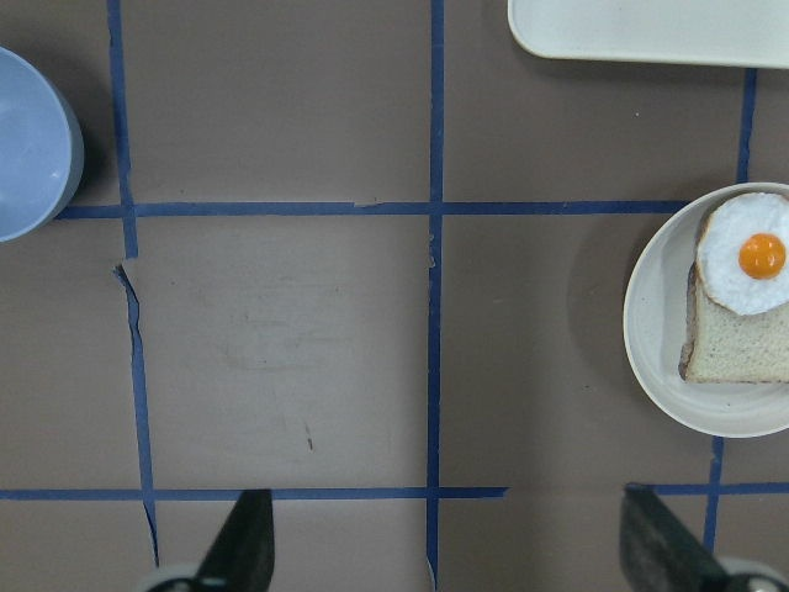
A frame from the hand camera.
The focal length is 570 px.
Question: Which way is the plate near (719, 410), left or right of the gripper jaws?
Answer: right

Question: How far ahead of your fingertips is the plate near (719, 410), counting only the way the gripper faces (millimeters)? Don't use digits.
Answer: three hundred two millimetres

